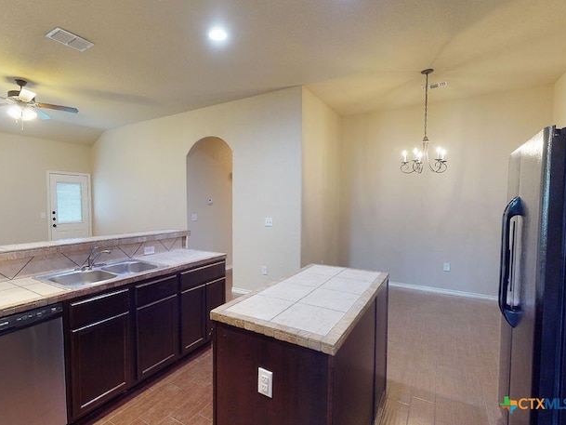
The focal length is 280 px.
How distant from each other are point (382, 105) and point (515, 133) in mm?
1867

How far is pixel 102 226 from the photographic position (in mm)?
6461

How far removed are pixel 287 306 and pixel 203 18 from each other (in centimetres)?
239

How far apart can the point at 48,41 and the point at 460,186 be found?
531 centimetres

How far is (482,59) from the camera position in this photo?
299cm

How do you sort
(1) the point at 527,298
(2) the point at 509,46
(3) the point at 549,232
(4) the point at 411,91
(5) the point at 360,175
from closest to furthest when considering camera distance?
(3) the point at 549,232 → (1) the point at 527,298 → (2) the point at 509,46 → (4) the point at 411,91 → (5) the point at 360,175

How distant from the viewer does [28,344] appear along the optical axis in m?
1.61

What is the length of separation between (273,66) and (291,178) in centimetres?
138

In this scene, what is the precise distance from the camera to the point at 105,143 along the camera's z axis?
624 cm

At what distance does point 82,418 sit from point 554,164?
2927 millimetres

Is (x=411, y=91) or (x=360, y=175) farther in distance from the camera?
(x=360, y=175)

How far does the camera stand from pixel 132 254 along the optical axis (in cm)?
276

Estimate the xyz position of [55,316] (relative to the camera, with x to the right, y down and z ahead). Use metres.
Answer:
(-1.36, 0.62, 1.70)

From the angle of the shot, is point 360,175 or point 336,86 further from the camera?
point 360,175

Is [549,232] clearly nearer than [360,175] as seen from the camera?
Yes

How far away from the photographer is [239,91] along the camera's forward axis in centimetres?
392

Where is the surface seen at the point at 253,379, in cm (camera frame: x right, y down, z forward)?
(-13, 75, 126)

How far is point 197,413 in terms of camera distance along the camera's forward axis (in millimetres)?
1998

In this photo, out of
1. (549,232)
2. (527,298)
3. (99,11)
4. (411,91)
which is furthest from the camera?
(411,91)

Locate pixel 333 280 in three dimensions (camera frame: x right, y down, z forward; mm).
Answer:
(346, 465, 1915)

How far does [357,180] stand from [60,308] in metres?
4.39

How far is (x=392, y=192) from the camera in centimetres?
474

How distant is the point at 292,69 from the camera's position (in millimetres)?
3245
